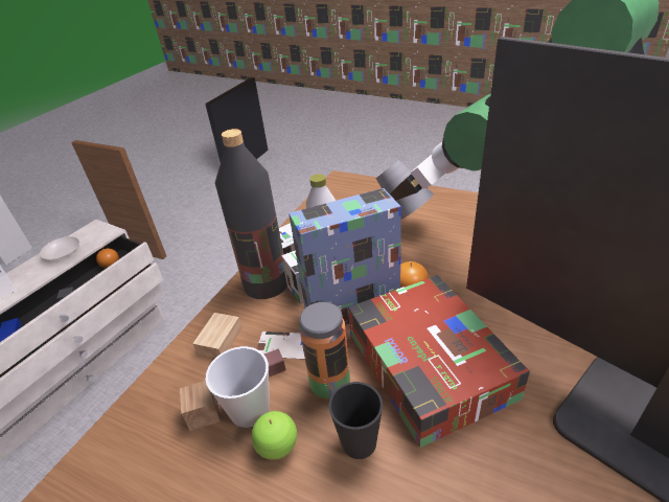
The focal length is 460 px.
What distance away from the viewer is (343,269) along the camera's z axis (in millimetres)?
718

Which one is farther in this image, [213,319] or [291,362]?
[213,319]

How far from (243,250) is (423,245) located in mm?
378

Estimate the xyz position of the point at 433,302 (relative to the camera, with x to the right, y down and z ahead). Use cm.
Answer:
(15.6, 8.2, 72.7)

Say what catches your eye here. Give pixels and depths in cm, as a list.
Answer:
- card (283, 343): 77.1 cm
- cup (238, 380): 68.0 cm
- jar (324, 347): 60.5 cm
- cube (199, 406): 63.7 cm

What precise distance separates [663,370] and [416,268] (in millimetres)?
378

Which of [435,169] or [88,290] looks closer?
[435,169]

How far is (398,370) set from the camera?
24.81 inches

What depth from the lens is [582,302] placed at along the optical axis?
1.897ft

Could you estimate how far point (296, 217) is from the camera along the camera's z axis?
0.69 meters

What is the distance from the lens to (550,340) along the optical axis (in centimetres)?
73.1

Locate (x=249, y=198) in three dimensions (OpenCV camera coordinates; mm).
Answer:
(-135, -84, 730)

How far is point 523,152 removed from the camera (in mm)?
540

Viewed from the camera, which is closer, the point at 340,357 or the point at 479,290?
the point at 340,357

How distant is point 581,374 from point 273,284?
0.52 metres

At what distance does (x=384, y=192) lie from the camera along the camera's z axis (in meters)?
0.72

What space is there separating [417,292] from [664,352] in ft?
1.09

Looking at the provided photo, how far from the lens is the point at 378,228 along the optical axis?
0.70m
